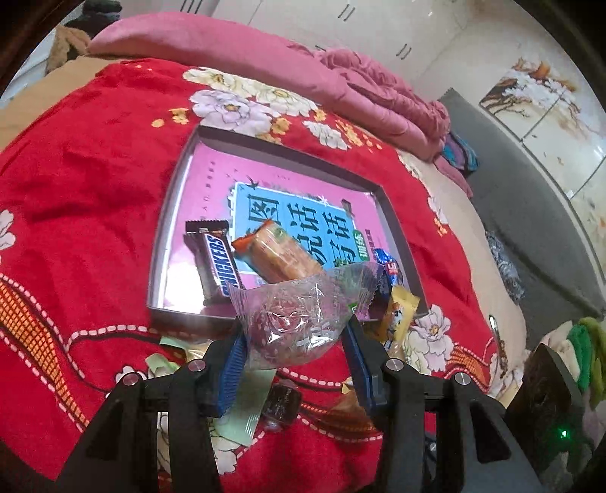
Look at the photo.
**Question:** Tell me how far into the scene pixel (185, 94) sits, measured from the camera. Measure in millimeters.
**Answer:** 286 millimeters

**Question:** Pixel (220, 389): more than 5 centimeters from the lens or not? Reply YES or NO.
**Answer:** YES

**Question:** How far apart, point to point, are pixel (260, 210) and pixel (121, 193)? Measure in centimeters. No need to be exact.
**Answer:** 15 centimeters

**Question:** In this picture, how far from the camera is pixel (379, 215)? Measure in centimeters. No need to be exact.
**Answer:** 36 centimeters

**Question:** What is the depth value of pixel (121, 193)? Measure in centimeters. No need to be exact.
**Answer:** 17 centimeters

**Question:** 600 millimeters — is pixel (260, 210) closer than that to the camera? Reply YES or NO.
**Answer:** YES

